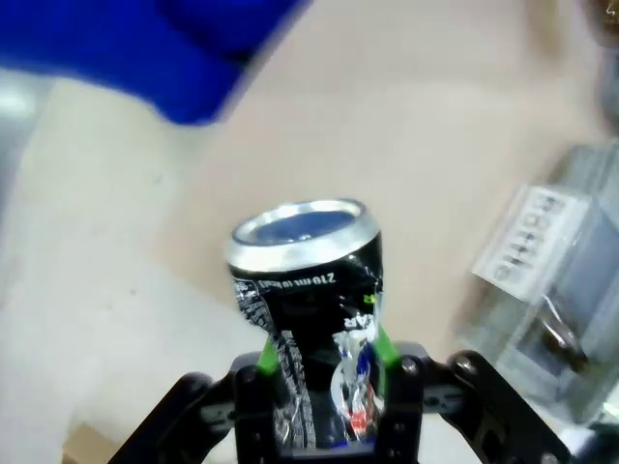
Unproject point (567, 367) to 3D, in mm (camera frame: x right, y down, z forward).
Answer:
(333, 169, 344)

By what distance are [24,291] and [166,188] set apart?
884 mm

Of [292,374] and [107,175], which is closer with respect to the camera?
[292,374]

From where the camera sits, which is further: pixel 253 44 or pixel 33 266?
pixel 33 266

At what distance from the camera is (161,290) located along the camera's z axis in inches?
47.50

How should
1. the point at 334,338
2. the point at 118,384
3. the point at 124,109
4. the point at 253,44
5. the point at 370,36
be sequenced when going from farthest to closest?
the point at 118,384 > the point at 124,109 > the point at 253,44 > the point at 370,36 > the point at 334,338

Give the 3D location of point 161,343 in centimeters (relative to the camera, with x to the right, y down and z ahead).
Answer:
(-57.7, 41.2, 123.5)

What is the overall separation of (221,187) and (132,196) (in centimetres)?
102.1

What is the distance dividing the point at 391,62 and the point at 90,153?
124.0 cm

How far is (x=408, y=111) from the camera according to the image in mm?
300

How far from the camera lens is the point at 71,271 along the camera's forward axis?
3.887 ft

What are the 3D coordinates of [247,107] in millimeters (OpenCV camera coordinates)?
(-56, -116, 297)

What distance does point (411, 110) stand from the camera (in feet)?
0.98

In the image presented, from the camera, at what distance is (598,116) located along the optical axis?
0.988 ft

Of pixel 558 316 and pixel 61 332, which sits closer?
pixel 558 316

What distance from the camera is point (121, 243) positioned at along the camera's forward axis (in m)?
1.18

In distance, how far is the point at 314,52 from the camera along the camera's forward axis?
28.9 cm

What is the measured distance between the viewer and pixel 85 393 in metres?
1.26

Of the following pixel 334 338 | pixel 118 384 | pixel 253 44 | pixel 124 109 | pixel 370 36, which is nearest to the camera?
pixel 334 338

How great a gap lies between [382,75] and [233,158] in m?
0.16

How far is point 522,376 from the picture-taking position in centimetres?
33.1

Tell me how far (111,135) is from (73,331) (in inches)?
32.69

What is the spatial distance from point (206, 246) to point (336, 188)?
0.13 metres
